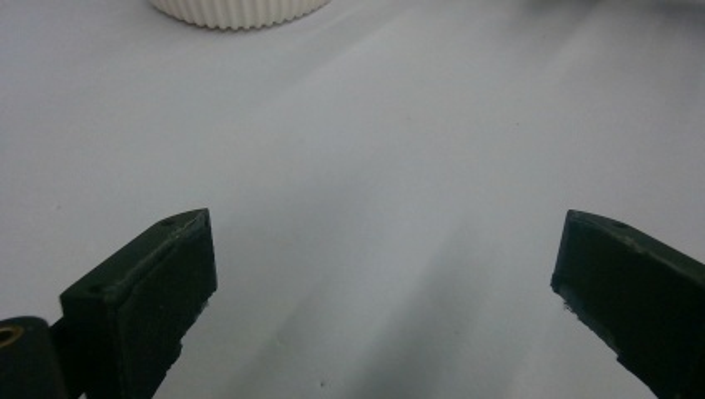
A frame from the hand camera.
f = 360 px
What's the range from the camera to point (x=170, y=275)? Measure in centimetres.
Around 7.1cm
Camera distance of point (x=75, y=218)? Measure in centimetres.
Around 14.5cm
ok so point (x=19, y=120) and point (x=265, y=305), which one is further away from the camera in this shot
Point (x=19, y=120)
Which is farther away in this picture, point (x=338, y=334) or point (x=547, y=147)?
Point (x=547, y=147)
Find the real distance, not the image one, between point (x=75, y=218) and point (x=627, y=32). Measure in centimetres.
Around 37.4cm
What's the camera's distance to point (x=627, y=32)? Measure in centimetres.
Around 27.3cm
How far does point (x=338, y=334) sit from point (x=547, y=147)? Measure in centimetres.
Around 14.8cm
